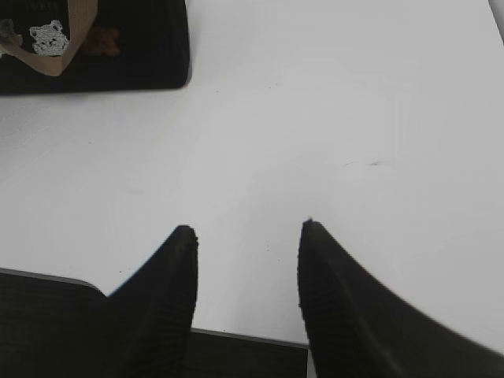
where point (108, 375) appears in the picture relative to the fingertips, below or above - below
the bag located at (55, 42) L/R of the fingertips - left
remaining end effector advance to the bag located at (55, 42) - 0.310m
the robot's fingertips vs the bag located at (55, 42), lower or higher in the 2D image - lower
